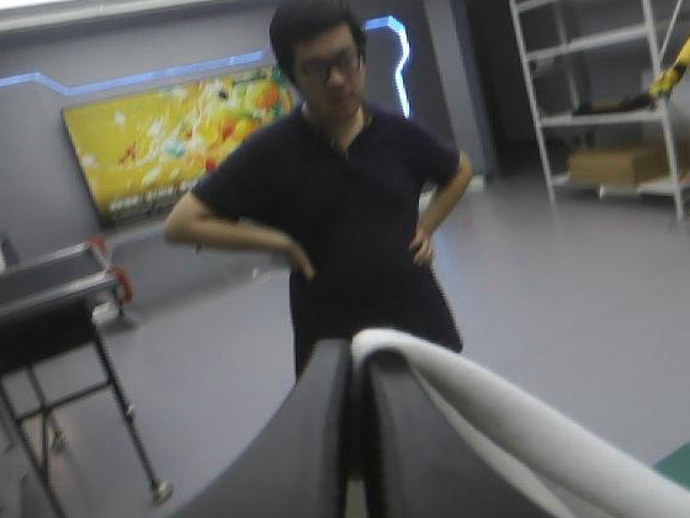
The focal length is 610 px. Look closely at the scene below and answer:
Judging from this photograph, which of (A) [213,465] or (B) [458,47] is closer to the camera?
(A) [213,465]

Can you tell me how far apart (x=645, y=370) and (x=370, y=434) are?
2744mm

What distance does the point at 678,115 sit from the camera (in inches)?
152.08

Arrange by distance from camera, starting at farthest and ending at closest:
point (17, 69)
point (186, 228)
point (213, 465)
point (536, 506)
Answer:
point (17, 69) → point (213, 465) → point (186, 228) → point (536, 506)

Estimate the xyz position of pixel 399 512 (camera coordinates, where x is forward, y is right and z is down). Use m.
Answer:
(0.066, 0.006, 0.027)

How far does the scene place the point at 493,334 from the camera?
123.92 inches

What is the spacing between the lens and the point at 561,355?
278.8 centimetres

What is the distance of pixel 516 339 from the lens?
3.030 metres

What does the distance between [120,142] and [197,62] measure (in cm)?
79.8

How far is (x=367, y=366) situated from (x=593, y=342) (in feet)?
9.765

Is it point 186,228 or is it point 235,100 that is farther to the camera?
point 235,100

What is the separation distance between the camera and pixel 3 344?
7.655 ft

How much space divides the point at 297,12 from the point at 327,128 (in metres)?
0.240

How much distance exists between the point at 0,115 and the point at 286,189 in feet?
12.433

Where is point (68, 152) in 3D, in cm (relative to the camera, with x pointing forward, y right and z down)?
(434.6, -195.9, -76.0)

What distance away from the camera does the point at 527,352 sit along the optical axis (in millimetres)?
2899

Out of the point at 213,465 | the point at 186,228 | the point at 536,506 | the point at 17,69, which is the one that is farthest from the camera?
the point at 17,69

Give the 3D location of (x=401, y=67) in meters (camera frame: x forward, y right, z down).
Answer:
(5.156, 0.483, -1.653)

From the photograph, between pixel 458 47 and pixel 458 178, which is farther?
pixel 458 47

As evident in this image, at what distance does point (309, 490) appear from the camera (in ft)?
0.232

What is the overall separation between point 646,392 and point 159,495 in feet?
6.419

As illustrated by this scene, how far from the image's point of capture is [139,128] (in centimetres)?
432.8

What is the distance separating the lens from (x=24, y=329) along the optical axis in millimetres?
2339
